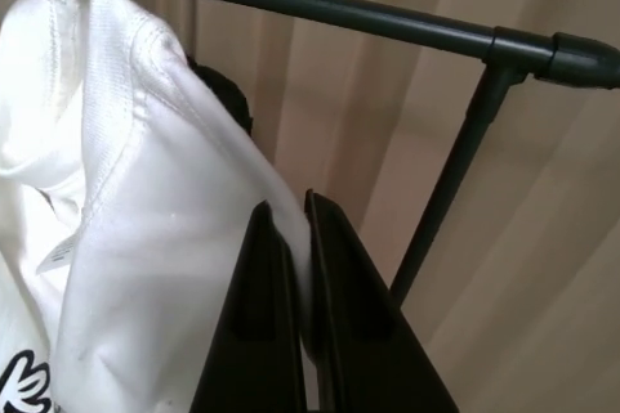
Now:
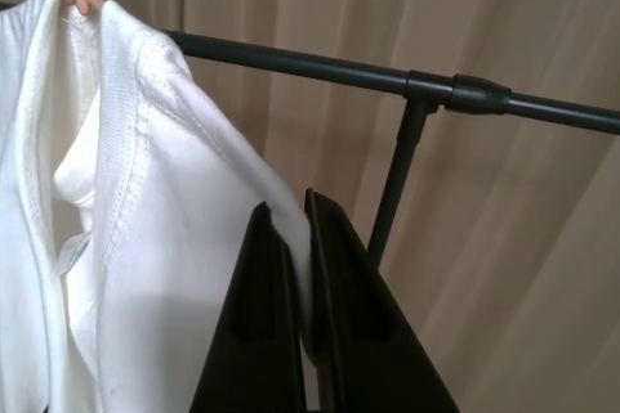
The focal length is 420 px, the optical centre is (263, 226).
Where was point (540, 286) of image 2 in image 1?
[578, 284]
